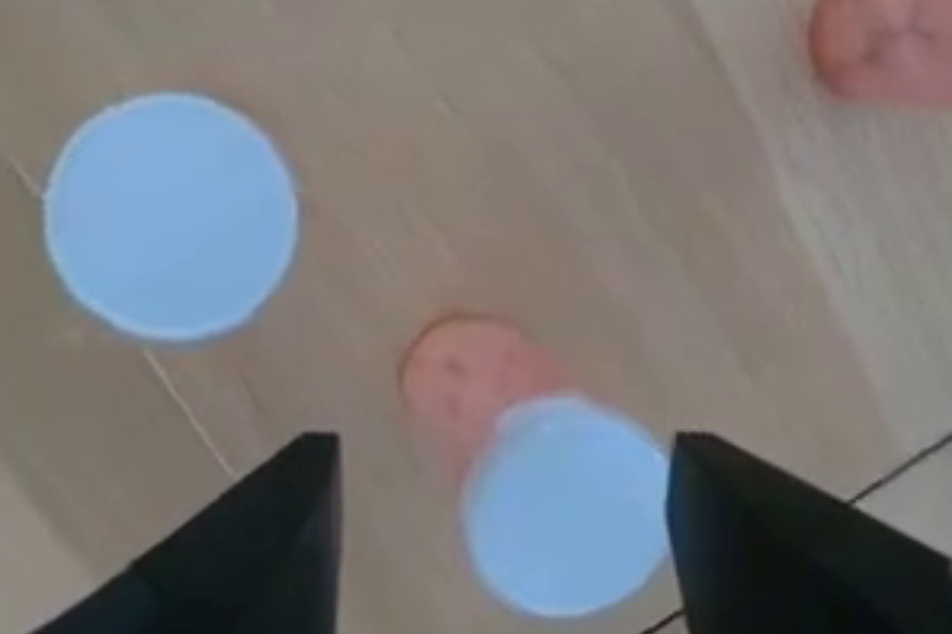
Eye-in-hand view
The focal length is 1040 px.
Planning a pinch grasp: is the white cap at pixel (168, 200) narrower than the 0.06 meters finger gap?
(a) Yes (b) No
a
